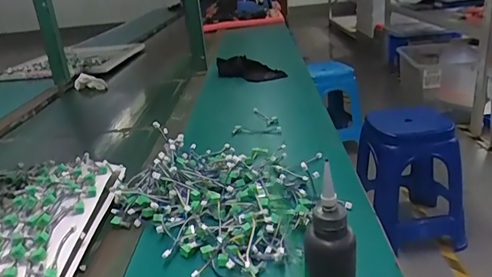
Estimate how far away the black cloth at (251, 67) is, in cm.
137.4
